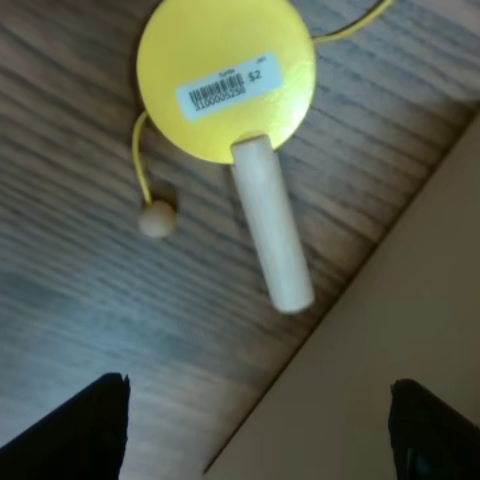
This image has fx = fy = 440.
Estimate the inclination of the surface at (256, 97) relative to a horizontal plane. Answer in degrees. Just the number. 3
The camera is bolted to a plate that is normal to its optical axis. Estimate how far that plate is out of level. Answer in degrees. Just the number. 23
